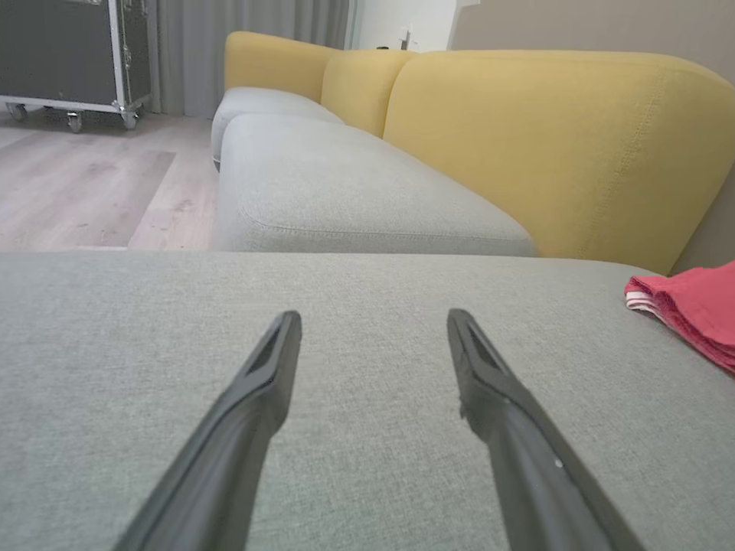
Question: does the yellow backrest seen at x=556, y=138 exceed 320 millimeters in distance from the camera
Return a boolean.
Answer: true

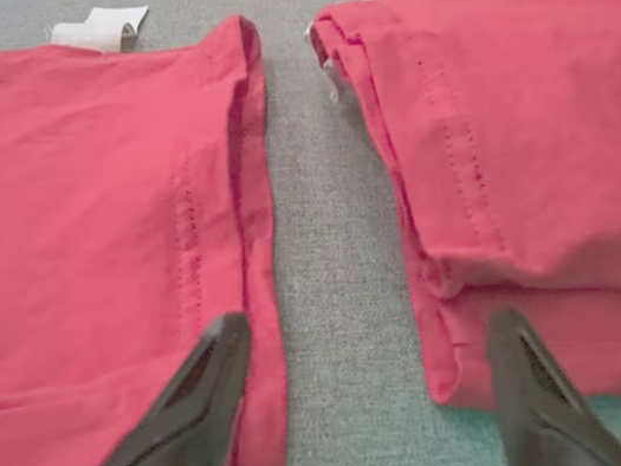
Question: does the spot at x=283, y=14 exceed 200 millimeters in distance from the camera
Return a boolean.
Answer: true

